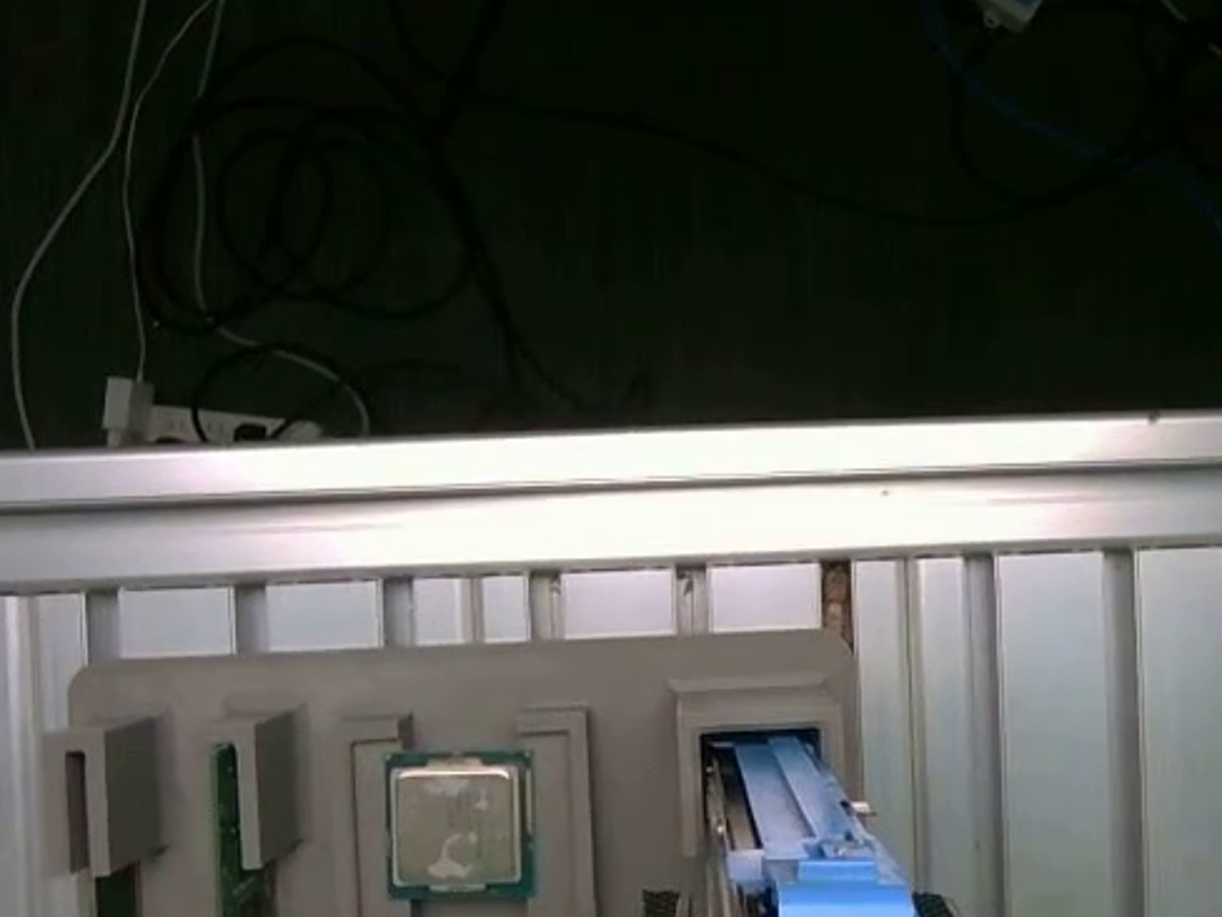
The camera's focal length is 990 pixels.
To swap the disk and the processor, which way should someone at the camera slide the disk, right or left? Answer: Left
A helper must lay a rope straight from the camera to one object. Which requires the shortest rope, the processor or the disk? Answer: The disk
If the processor and the disk were towed in a line straight toward the camera, would the processor be in front? Answer: No
If a robot mixed up left and right and fetched what it thought was the right one of the disk and the processor in this image, which would it bring, the processor or the disk? Answer: The processor
